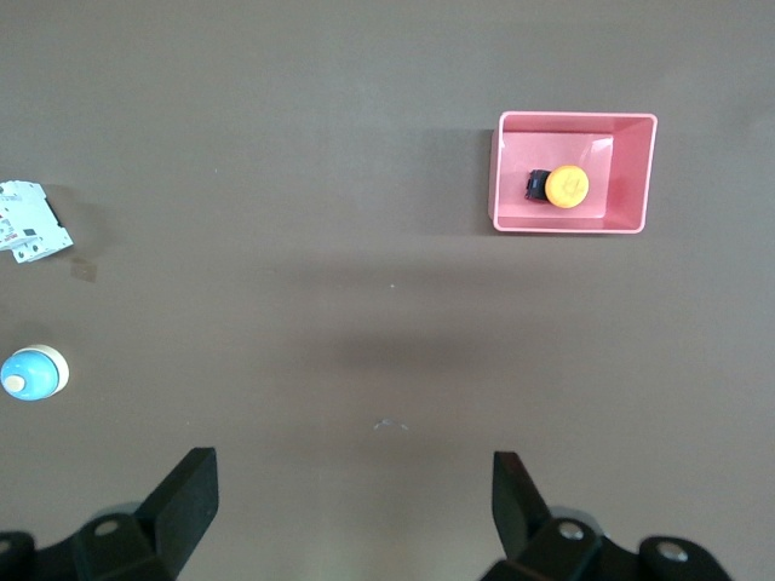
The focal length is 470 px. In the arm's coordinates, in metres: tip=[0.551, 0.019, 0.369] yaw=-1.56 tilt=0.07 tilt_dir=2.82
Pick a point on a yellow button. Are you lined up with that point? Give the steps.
Yellow button: at (566, 182)
Going straight down, the gripper lands at: (385, 283)
Offset right in the picture ~ 0.168 m
Offset up in the picture ~ 0.107 m
Picture right, in the arm's axes = (cos(yaw), sin(yaw)) = (cos(-1.56), sin(-1.56)) = (0.011, -1.000)
Picture up, in the arm's axes = (-sin(yaw), cos(yaw)) = (1.000, 0.011)
Move = offset right * picture right + offset up * picture up = 0.168 * (0.011, -1.000) + 0.107 * (1.000, 0.011) = (0.109, -0.167) m
New position = tip + move = (0.551, 0.019) + (0.109, -0.167) = (0.660, -0.148) m
Length of the move = sqrt(0.109**2 + (-0.167)**2) = 0.199 m
Lined up (within 0.02 m)? 0.199 >= 0.02, so no
